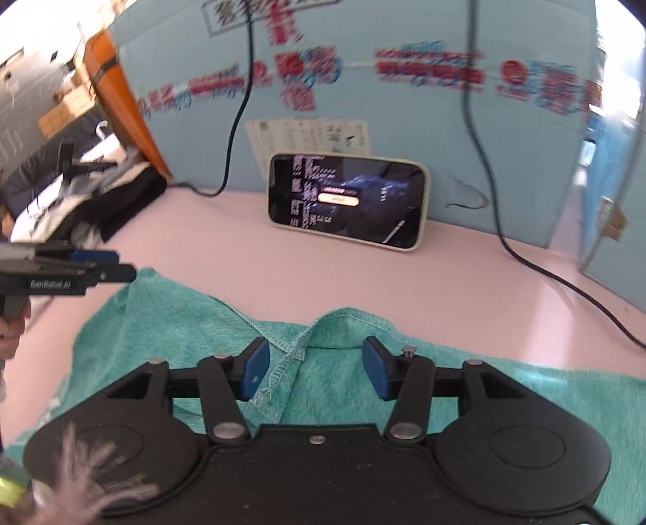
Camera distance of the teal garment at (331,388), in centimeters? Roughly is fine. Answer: 17 centimeters
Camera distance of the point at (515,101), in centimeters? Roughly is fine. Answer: 14 centimeters
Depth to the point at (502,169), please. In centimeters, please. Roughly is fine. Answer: 18 centimeters
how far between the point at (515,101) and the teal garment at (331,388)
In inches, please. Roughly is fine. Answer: 9 inches
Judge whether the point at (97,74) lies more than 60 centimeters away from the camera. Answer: no
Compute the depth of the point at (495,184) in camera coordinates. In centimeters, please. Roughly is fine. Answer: 19 centimeters
